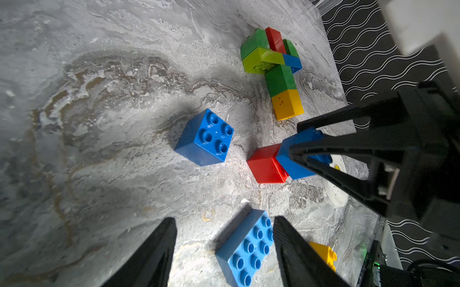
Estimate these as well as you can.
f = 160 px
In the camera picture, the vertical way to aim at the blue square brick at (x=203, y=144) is up.
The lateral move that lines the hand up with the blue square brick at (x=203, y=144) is 1.7 centimeters left.
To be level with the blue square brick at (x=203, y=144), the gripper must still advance 4.4 centimeters.
